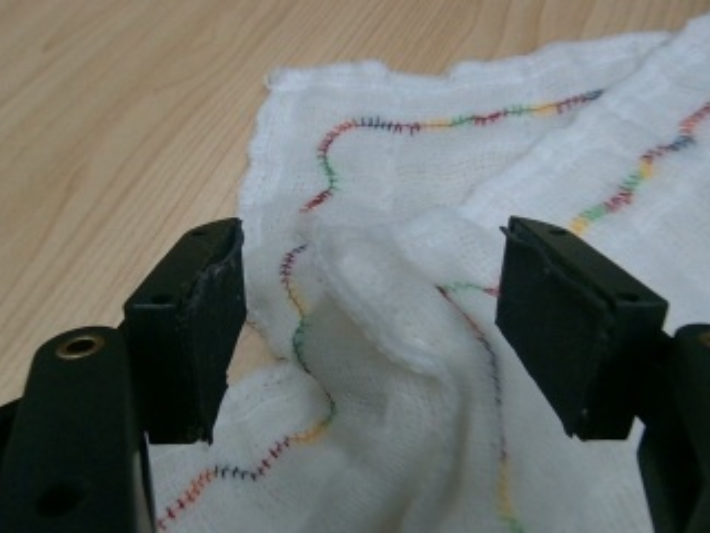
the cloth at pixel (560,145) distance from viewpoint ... 17.5 centimeters
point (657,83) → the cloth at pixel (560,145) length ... 5.1 centimeters
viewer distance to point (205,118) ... 19.0 centimeters
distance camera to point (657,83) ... 18.6 centimeters
